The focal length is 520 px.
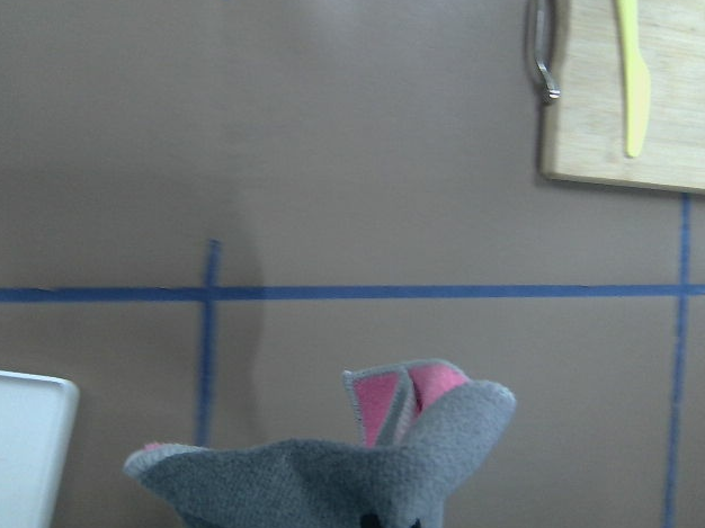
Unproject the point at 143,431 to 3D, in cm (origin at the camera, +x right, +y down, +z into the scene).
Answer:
(-14.1, 11.3, 35.3)

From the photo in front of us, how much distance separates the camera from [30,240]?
0.335 metres

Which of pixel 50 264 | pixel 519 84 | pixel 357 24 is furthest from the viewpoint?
pixel 519 84

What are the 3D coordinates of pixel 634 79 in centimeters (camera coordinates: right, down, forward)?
(22.6, -14.8, 42.0)

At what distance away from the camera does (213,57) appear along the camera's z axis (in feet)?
1.180

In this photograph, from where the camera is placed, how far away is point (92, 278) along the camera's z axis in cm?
34.4

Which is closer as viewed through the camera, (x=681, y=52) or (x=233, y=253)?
(x=233, y=253)

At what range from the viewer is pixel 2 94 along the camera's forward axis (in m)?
0.329

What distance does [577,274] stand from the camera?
0.432 metres

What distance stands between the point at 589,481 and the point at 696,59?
1.203 feet

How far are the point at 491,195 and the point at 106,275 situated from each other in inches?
11.26

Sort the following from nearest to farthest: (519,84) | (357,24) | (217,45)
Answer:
(217,45) → (357,24) → (519,84)

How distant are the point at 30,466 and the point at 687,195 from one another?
21.61 inches

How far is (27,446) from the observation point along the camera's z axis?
13.16 inches

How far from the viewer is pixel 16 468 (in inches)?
13.09

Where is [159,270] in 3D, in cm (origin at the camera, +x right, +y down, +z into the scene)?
(-13.0, 0.5, 35.4)

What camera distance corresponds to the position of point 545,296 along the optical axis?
0.426 metres

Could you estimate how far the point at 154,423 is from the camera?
354mm

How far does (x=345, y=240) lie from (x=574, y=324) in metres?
0.207

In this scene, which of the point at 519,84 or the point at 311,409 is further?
the point at 519,84

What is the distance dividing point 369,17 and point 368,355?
24.9cm

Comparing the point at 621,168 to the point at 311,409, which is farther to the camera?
the point at 621,168

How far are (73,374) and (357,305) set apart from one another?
196mm
